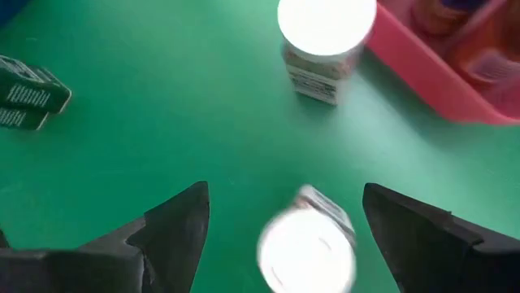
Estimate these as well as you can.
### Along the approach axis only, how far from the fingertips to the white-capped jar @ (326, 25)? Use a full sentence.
In the gripper's forward direction, the gap from the tips to the white-capped jar @ (326, 25) measures 4.6cm.

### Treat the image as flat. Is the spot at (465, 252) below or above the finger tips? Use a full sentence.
In the image, the spot at (465, 252) is below the finger tips.

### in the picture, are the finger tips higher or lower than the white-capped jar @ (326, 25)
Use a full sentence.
The finger tips are lower in the picture.

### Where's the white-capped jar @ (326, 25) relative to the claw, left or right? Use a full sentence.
Horizontally, the white-capped jar @ (326, 25) is offset from the gripper to the right.

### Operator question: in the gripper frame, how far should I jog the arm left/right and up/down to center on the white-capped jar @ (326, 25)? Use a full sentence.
The sideways and vertical offset from the gripper's axis to the white-capped jar @ (326, 25) is 2.0cm to the right and 6.6cm up.

